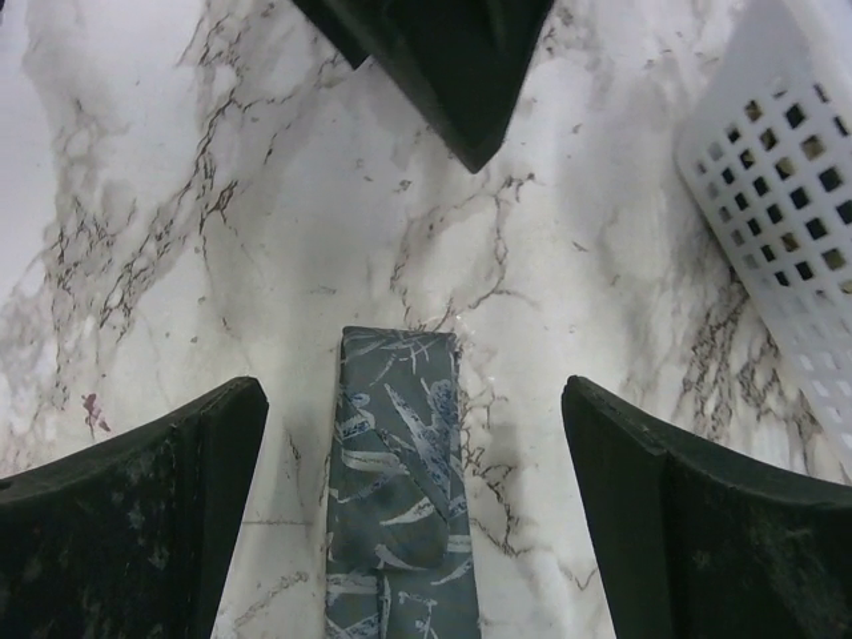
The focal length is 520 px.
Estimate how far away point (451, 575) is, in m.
0.160
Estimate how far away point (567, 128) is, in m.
0.227
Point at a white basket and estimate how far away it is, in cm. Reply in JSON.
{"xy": [764, 145], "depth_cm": 16.3}
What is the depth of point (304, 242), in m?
0.198
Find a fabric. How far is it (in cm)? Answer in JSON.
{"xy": [401, 559], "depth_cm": 15.4}
